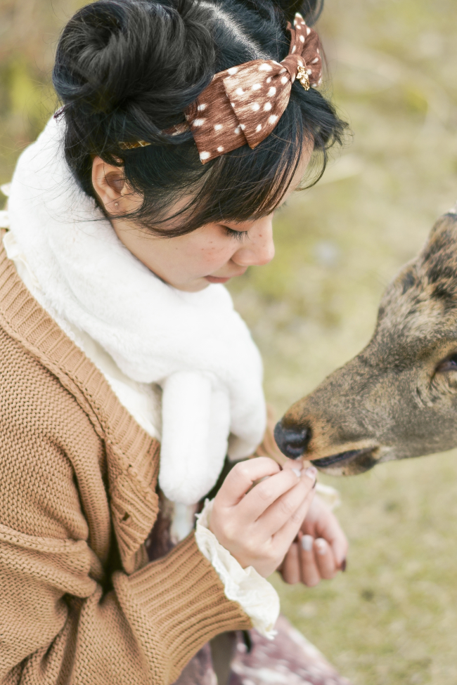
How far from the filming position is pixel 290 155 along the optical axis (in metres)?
1.82

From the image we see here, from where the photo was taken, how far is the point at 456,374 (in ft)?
8.48

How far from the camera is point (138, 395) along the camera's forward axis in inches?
80.6

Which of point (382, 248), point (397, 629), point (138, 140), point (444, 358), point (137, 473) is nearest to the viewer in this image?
point (138, 140)

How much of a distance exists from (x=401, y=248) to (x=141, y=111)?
337 centimetres

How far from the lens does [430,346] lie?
256cm

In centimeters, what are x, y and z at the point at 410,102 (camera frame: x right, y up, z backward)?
(102, 135, -555)

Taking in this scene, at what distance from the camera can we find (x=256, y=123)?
1687 mm

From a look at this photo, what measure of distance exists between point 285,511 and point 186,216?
23.9 inches

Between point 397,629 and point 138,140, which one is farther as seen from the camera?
point 397,629

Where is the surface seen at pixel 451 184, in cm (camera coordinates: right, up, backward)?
(116, 82, -516)

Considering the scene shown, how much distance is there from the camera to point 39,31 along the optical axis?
5659mm

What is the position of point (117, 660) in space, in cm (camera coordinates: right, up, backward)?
(-20, -58, -199)

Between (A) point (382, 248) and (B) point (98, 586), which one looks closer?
(B) point (98, 586)

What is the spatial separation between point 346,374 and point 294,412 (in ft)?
0.56

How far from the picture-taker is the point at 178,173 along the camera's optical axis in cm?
174

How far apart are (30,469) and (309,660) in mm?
1424

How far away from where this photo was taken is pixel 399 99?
18.3 ft

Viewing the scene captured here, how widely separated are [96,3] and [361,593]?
2.60m

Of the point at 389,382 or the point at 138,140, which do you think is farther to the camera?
the point at 389,382

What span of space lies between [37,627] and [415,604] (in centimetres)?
205

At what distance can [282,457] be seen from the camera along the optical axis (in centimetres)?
248

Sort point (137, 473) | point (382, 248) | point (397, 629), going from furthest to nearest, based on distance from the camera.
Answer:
point (382, 248)
point (397, 629)
point (137, 473)
